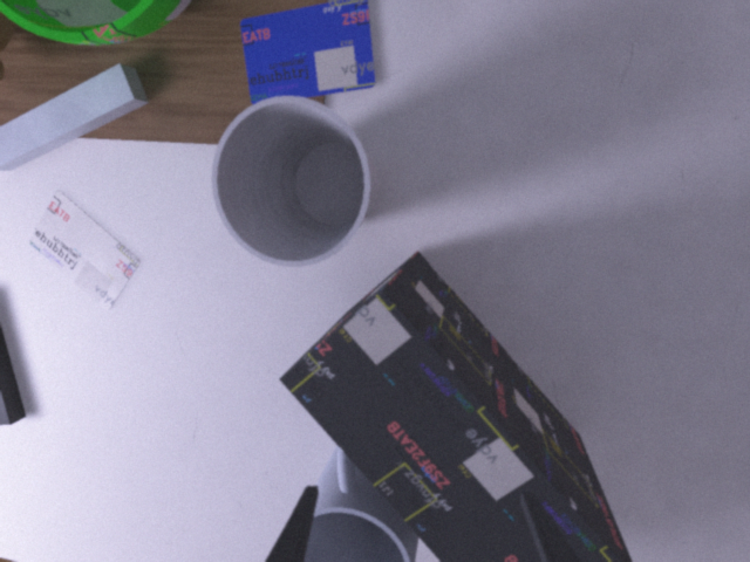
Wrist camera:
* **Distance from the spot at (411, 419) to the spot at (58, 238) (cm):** 32.9
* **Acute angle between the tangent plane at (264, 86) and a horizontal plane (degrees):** 0
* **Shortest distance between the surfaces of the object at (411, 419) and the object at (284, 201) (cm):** 2.8
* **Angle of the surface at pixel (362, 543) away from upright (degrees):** 0
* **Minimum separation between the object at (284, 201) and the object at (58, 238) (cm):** 13.7
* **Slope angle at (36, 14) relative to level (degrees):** 77
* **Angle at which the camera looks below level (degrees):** 74
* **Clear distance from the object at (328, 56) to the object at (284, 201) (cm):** 2.8
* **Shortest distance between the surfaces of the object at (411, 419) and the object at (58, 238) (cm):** 16.7
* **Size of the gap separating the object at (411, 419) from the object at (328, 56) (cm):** 10.9
